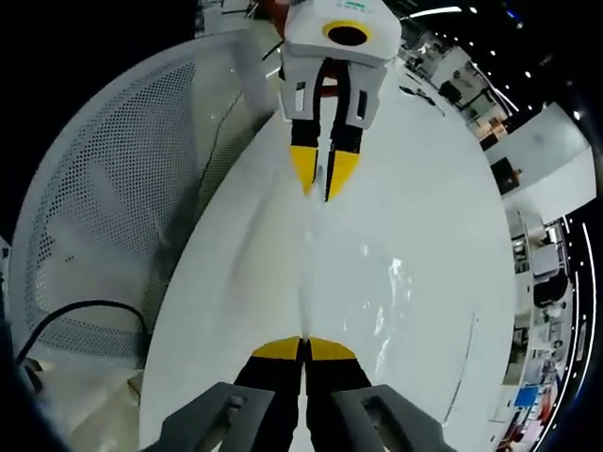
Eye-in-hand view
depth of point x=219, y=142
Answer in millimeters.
around 228 mm
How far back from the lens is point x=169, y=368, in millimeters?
around 144 mm
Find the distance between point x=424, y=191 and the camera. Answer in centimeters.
around 35.8 cm
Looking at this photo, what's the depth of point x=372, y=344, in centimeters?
around 22.6 cm
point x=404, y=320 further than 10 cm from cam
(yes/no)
yes
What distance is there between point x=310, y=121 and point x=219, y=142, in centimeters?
around 15.4 cm
